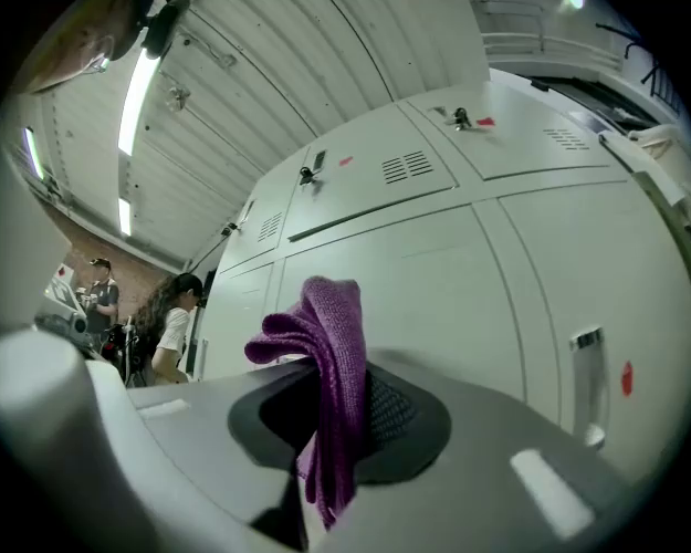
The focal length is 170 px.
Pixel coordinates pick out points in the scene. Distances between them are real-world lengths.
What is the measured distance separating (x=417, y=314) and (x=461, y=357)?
0.166ft

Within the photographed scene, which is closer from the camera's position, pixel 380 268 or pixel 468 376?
pixel 468 376

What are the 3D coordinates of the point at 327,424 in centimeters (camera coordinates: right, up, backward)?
(-1.0, -8.5, -7.8)

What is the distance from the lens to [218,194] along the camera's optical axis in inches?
68.99

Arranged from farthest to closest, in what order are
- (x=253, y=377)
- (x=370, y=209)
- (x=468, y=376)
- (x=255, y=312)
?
(x=255, y=312) > (x=370, y=209) > (x=468, y=376) > (x=253, y=377)

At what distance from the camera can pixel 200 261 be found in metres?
2.904

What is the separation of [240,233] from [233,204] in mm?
2143

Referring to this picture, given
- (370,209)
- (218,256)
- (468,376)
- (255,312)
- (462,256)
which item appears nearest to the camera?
(468,376)

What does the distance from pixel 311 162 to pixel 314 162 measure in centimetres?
2.8

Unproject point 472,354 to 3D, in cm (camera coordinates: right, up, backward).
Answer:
(9.8, -6.0, -10.4)

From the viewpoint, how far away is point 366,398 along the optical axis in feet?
0.274

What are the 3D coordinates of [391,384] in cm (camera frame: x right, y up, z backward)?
(2.2, -5.1, -7.0)

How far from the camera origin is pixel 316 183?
1.016 feet

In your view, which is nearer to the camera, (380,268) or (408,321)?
(408,321)

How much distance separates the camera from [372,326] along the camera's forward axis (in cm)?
15.4

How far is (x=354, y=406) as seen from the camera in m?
0.076

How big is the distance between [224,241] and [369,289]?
3013 millimetres

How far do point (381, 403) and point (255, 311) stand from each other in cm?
24.5

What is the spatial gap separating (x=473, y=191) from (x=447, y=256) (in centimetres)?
9.1

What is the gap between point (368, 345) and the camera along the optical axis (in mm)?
148

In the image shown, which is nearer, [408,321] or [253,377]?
[253,377]

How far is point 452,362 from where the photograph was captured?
0.359 feet

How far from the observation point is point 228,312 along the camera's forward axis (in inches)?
11.87
